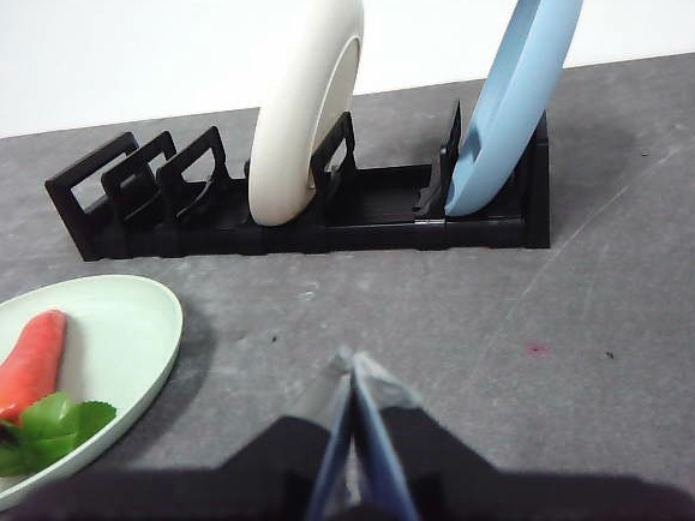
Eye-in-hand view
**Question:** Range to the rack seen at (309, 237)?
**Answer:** 16.8 inches.

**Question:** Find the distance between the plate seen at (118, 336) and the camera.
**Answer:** 15.0 inches.

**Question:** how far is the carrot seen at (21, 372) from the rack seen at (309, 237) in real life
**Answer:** 8.3 inches.

